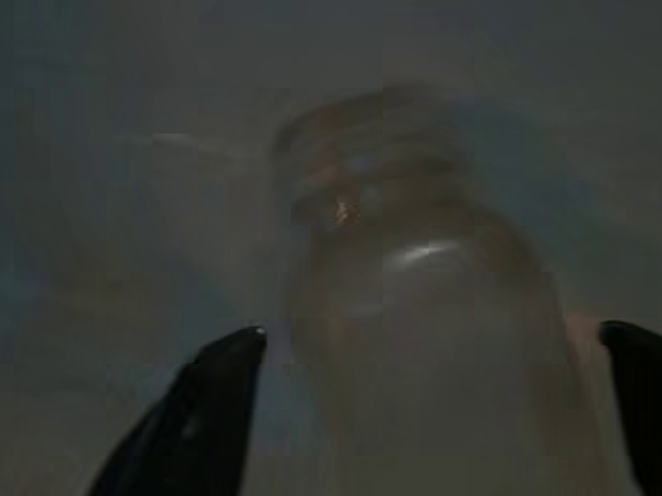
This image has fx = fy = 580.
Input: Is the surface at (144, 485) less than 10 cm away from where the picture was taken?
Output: Yep
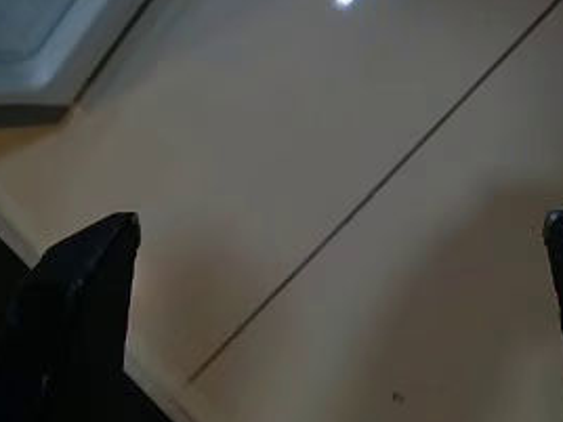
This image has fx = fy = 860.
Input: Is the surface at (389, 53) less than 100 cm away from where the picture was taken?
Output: Yep
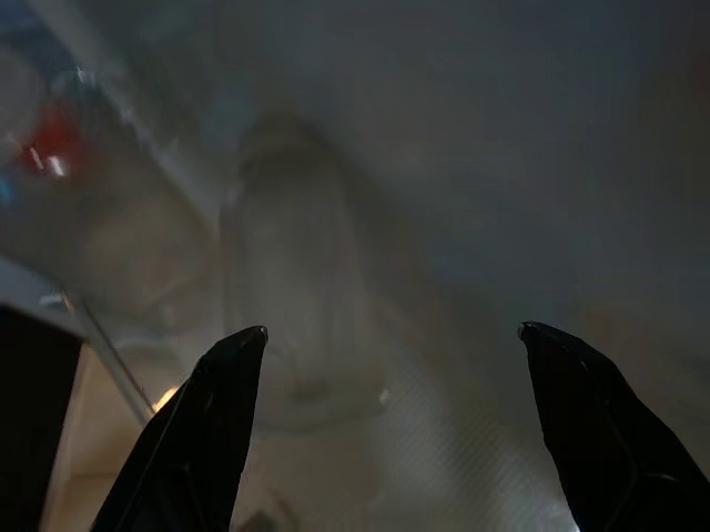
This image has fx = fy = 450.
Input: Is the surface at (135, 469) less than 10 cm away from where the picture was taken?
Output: Yep
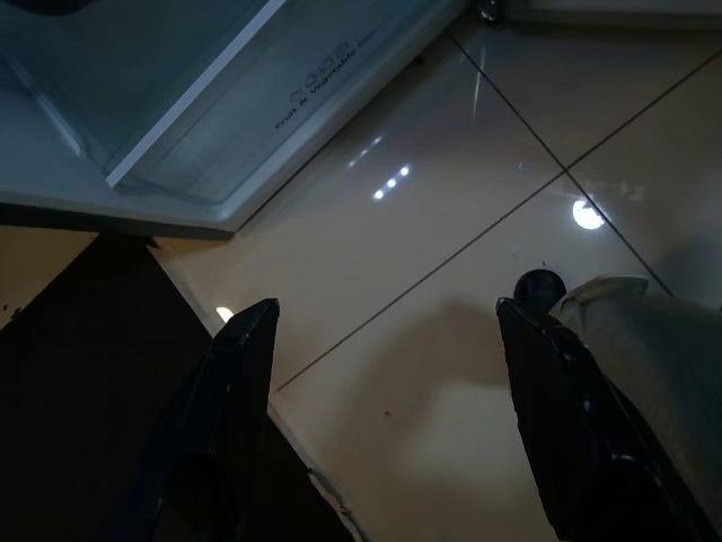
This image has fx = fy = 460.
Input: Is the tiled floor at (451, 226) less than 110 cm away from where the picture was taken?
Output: Yep
